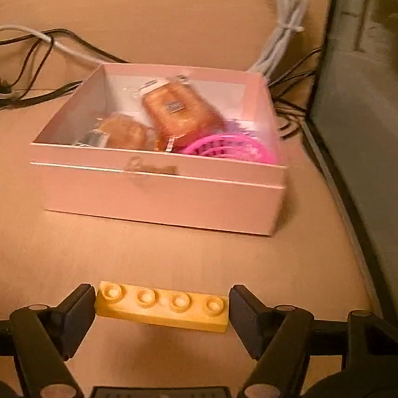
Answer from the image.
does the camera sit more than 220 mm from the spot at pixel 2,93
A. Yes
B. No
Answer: A
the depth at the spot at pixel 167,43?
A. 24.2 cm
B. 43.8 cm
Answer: B
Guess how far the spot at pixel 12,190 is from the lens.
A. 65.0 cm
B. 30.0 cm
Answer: B
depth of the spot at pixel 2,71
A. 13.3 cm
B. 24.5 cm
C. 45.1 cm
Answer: C
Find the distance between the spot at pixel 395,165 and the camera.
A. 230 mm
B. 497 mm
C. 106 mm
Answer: A
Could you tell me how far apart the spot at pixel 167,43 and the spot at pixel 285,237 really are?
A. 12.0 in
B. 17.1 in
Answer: A
